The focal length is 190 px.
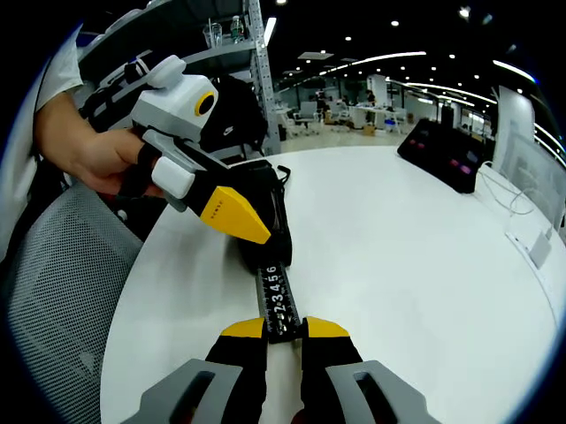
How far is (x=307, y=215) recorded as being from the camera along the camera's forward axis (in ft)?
0.76

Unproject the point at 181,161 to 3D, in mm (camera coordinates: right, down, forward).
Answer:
(-64, -39, 98)

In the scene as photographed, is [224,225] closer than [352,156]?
Yes

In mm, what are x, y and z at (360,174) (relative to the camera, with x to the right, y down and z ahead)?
(132, -89, 306)

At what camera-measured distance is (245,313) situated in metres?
0.14

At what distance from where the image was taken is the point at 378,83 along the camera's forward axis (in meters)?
3.60

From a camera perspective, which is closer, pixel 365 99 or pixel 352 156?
pixel 352 156

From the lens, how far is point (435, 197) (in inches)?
9.20

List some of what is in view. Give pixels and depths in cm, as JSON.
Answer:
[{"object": "blade", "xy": [276, 301], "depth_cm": 12.5}]

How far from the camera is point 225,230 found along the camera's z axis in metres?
0.12

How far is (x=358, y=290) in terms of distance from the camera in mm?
142

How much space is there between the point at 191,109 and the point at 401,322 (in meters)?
0.23

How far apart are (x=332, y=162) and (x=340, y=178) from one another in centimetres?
8.8

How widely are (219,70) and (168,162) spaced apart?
1247mm

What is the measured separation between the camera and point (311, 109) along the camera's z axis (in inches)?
146.83

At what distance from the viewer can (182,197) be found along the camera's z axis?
0.10 meters

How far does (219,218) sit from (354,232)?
0.14m

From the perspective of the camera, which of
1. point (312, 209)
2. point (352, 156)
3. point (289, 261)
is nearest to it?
point (289, 261)
